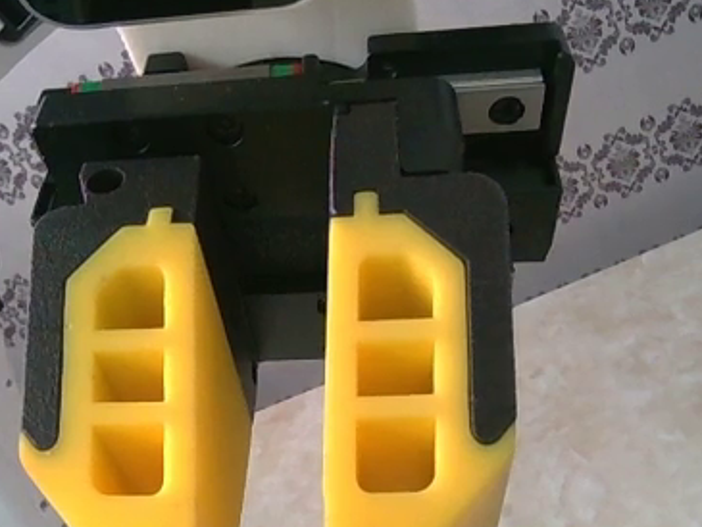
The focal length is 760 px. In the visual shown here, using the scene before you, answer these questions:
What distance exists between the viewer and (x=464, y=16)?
0.683 m

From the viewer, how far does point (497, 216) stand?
0.377 ft

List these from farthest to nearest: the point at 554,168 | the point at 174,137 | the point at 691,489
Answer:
the point at 691,489 > the point at 554,168 > the point at 174,137

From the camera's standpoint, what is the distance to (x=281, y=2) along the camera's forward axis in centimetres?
11.6

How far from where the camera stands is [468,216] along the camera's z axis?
115 mm

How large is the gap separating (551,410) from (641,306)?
13.4 cm

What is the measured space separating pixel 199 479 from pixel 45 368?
28mm

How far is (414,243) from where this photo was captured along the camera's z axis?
0.371 ft

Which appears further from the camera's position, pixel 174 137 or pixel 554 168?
pixel 554 168

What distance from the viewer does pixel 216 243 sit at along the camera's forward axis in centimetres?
13.4

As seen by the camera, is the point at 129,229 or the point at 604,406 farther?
the point at 604,406

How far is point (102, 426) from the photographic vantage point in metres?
0.104

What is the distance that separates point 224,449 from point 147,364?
0.023 meters

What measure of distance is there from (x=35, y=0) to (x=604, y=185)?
0.717m

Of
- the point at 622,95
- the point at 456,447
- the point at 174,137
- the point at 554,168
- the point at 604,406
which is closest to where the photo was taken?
the point at 456,447

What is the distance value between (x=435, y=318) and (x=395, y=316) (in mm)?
12

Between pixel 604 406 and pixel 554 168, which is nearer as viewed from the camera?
pixel 554 168

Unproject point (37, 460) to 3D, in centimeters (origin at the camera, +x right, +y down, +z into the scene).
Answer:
(-4.5, 2.8, 10.2)

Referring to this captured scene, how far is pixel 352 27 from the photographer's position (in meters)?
0.163

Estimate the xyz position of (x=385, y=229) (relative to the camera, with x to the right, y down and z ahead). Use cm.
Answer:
(0.5, -0.5, 11.4)

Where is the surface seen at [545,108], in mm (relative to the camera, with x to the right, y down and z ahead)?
(35, -28, 144)

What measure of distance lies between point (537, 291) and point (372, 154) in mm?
716

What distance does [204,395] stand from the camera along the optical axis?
0.113m
